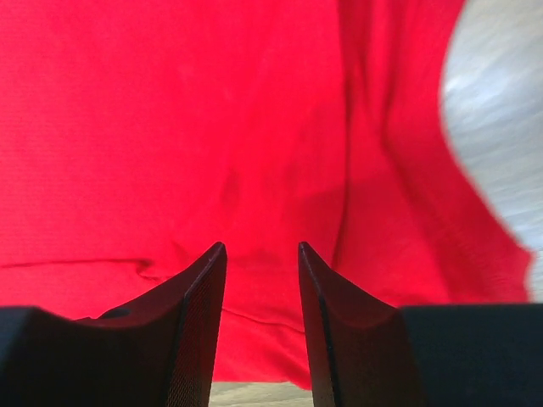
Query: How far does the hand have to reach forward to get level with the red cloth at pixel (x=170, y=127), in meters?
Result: 0.097 m.
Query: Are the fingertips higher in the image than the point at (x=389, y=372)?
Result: Yes.
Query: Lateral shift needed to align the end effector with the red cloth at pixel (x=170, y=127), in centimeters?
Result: Left: 6.0 cm.
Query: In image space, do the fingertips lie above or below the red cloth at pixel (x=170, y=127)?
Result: Below.
